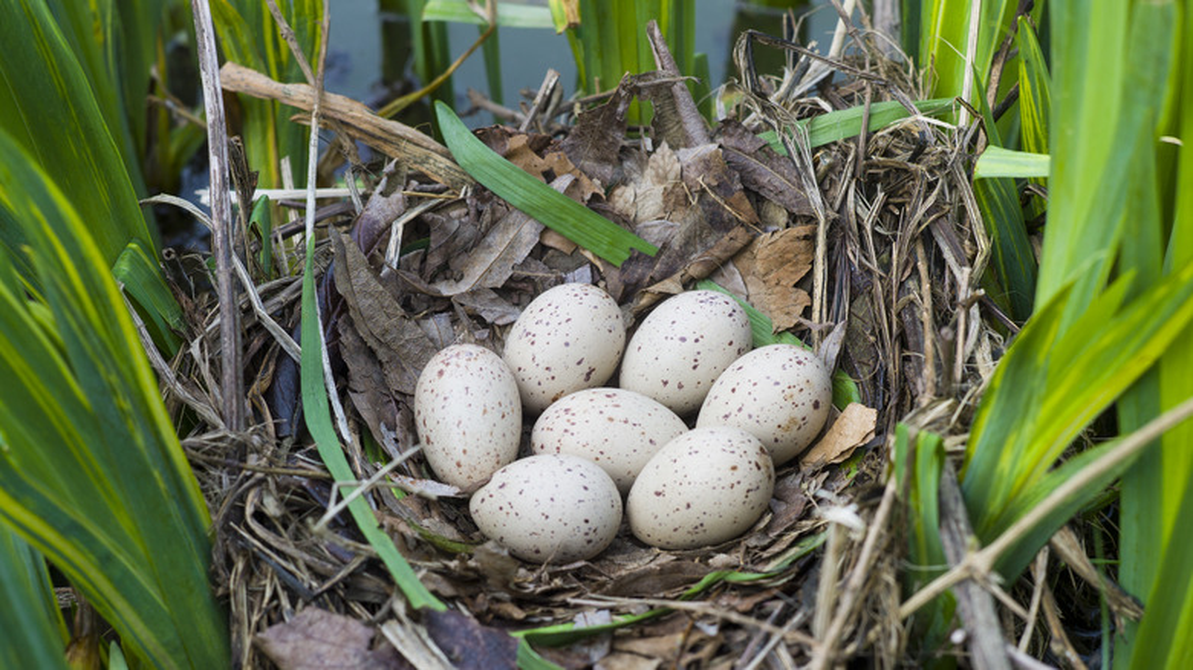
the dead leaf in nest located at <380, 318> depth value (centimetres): 36.7
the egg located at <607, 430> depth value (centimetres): 35.5
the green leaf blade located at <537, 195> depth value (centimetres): 38.3
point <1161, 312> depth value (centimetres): 24.5
